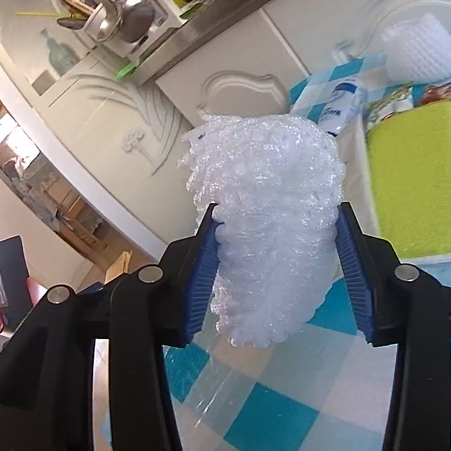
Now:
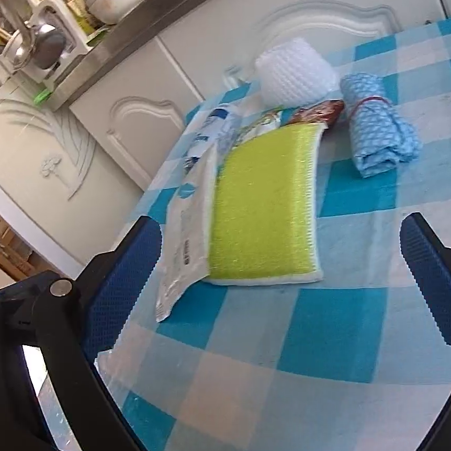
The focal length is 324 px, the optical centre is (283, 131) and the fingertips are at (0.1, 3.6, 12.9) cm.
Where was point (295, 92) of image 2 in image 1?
[426, 68]
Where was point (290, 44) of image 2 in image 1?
[422, 20]
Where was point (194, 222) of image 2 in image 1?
[353, 199]
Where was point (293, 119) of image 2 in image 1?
[430, 96]
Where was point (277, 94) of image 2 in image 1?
[408, 70]
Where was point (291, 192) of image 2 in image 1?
out of view
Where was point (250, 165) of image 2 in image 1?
[401, 141]
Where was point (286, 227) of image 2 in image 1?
out of view
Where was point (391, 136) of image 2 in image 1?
out of view
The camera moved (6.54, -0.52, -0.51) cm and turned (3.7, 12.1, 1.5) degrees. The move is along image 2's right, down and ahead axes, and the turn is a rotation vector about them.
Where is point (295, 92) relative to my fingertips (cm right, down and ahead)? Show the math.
Same point in image 1: (426, 68)
Lens distortion: too large to triangulate
Depth ≈ 34.2 cm
Right of the camera = (x − centre x) × depth / focal length = (295 − 283) × 34.2 / 324 = 1.3 cm
Down from the camera = (y − centre y) × depth / focal length = (92 − 131) × 34.2 / 324 = -4.1 cm
Offset = (right, down, depth) − fingertips = (1.3, -4.1, 34.2) − (0.1, 3.6, 12.9) = (1.2, -7.7, 21.3) cm
Between the fingers? no
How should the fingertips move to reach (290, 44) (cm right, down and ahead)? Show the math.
Same point in image 1: (422, 20)
Lens distortion: too large to triangulate
Depth ≈ 33.4 cm
Right of the camera ≈ 0.7 cm
Down from the camera ≈ -9.2 cm
Offset = (right, down, depth) − fingertips = (0.7, -9.2, 33.4) − (0.1, 3.6, 12.9) = (0.6, -12.8, 20.5) cm
Between the fingers? no
